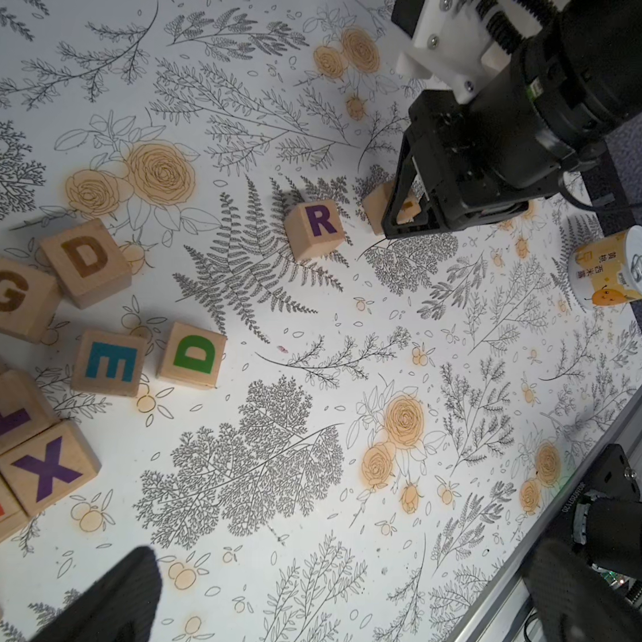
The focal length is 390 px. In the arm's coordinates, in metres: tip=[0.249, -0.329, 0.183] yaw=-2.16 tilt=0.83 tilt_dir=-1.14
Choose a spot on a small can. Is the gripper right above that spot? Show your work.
Small can: at (617, 263)
Going straight down, the gripper lands at: (207, 484)
Error right in the picture ≈ 0.390 m
Error up in the picture ≈ 0.189 m
Picture right, in the arm's axes = (cos(yaw), sin(yaw)) = (cos(-2.16), sin(-2.16)) = (-0.556, -0.831)
Picture up, in the arm's axes = (-sin(yaw), cos(yaw)) = (0.831, -0.556)
Move = error right × picture right + error up × picture up = 0.390 × (-0.556, -0.831) + 0.189 × (0.831, -0.556) = (-0.060, -0.429) m
Target = tip + move = (0.249, -0.329) + (-0.060, -0.429) = (0.189, -0.758) m
Distance to move = √((-0.060)² + (-0.429)²) = 0.433 m
Lined up (within 0.02 m)? 0.433 ≥ 0.02, so no
